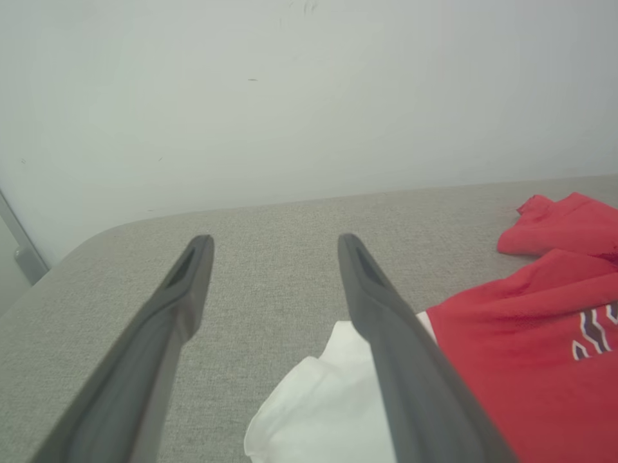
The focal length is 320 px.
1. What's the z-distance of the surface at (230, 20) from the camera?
48.1cm
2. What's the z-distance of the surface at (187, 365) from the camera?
23.6cm
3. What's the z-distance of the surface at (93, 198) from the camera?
65.9cm
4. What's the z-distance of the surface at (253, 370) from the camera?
22.8cm
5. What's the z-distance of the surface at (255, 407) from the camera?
20.7cm
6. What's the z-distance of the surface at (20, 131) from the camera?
57.4cm
